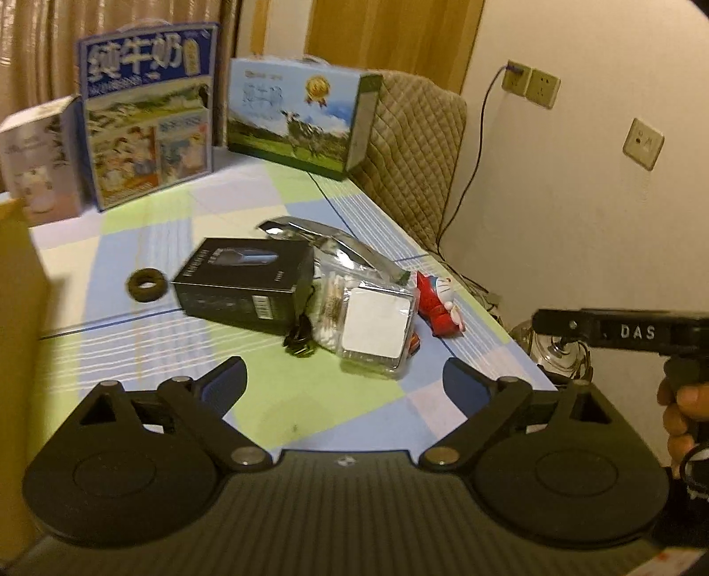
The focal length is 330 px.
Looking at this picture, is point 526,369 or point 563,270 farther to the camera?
point 563,270

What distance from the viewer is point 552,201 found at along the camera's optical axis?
2.307ft

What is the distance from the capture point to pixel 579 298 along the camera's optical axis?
68.7 cm

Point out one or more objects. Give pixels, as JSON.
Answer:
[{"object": "small dark ring", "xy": [145, 284]}, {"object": "clear plastic case", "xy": [377, 330]}, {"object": "black cord", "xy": [299, 344]}, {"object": "crumpled silver foil pouch", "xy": [319, 239]}]

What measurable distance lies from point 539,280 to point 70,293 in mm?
988

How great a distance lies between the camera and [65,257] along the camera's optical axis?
0.331 m

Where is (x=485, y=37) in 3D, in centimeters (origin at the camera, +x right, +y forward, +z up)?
(40.1, 70.1, 69.9)

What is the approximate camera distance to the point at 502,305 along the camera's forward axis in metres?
0.916

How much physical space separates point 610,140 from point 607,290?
1.170ft

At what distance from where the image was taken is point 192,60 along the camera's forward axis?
1.259ft

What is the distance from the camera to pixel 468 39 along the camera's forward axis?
722mm

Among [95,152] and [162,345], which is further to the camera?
[95,152]

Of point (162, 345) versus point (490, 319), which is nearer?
point (162, 345)

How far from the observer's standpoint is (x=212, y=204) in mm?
477

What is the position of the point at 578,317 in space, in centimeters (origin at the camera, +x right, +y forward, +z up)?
(14.3, 16.6, -2.3)

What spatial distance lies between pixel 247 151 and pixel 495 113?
2.200ft

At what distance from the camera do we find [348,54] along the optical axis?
25.09 inches

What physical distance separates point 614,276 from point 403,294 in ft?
2.145
